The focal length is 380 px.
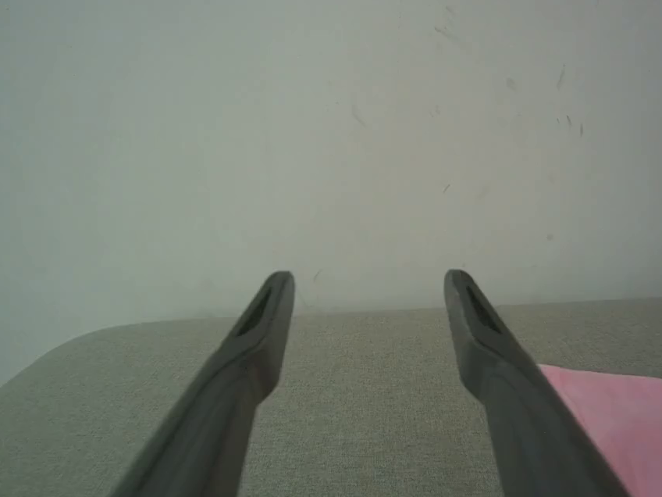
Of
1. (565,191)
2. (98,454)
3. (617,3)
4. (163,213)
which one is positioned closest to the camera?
(98,454)

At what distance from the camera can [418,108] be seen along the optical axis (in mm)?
483

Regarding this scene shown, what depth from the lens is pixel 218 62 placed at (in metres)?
0.497

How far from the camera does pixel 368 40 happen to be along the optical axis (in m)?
0.459

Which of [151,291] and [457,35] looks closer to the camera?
[457,35]

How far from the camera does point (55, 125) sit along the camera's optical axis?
55.9cm

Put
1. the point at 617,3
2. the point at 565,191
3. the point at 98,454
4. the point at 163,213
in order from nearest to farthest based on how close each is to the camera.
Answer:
the point at 98,454 < the point at 617,3 < the point at 565,191 < the point at 163,213

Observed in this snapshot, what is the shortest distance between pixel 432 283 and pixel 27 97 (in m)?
0.624

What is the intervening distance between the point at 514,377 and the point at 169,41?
0.566 metres

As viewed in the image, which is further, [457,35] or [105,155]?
[105,155]

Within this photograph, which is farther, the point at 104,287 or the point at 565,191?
the point at 104,287

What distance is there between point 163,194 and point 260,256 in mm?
163

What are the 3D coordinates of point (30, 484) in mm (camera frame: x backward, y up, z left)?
(-303, -170, 217)

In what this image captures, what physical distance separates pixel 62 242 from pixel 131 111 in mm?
247

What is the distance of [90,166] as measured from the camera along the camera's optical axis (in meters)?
0.580

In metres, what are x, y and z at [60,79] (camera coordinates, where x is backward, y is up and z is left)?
(-0.532, 0.224, 0.356)

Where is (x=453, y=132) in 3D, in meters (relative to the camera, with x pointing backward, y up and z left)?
(-0.488, 0.154, -0.163)

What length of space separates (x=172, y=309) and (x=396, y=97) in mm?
489

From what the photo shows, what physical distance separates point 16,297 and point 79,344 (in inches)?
10.88

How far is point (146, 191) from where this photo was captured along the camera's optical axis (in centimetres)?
58.6

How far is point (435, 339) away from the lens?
0.391 metres

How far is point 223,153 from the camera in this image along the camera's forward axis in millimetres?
547

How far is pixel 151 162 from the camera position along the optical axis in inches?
22.27
